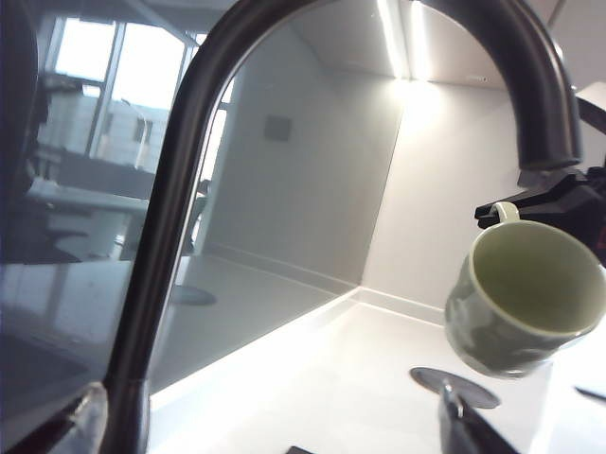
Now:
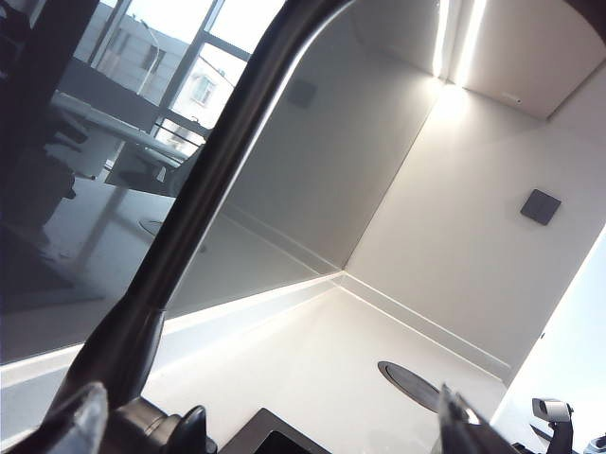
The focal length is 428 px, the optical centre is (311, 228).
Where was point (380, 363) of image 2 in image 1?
[412, 371]
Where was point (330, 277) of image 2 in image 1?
[348, 295]
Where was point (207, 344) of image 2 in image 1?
[231, 395]
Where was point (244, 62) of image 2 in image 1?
hidden
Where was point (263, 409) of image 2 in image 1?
[293, 446]
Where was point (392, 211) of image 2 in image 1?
[392, 216]
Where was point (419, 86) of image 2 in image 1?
[386, 91]
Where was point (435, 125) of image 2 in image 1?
[411, 123]
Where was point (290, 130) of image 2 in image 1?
[259, 168]
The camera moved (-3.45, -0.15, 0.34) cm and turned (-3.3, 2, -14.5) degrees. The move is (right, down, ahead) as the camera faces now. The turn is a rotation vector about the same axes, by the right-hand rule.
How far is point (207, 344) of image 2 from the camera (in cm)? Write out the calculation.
In image 1: (231, 395)
Lens distortion: small
Corrected for the turn = (231, 395) rotated by (3.3, -2, 14.5) degrees = (181, 342)
Shift in x = 181 - 207 = -26 px
Pixels from centre = 181 - 311 = -130 px
Depth = (focal length × move right - pixels from centre × move ahead) / shift = (428 × (-3.45) - (-130) × 0.34) / (-26) = (-1476.6 - (-44.2)) / (-26) = -1432.4 / (-26) = 55.1 cm
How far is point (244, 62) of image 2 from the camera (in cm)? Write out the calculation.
In image 1: hidden, so can't triangulate
Depth by eye ≈ 38.6 cm
